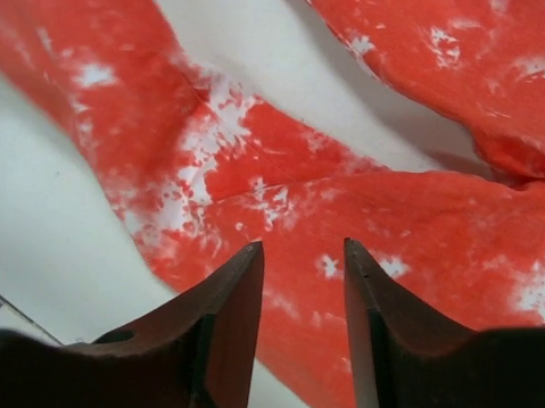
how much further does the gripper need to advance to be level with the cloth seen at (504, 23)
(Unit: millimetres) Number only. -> 238
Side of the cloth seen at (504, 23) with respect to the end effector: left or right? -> right
